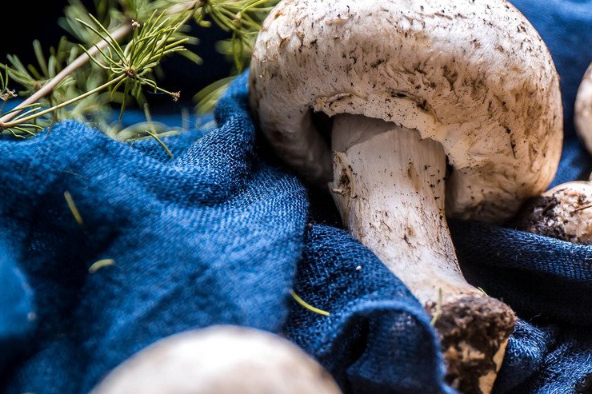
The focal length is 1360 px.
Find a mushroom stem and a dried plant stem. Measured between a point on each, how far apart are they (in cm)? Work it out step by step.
Mushroom stem: pixel (417, 240), depth ≈ 23.1 cm
Dried plant stem: pixel (56, 81), depth ≈ 23.6 cm
Difference across the image ≈ 6.9 cm
Depth difference = 23.6 - 23.1 = 0.5 cm
Total distance = sqrt(difference across the image^2 + depth difference^2) = sqrt(6.9^2 + 0.5^2) = 6.9 cm
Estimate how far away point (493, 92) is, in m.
0.225
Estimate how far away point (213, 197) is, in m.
0.224
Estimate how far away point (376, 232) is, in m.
0.231
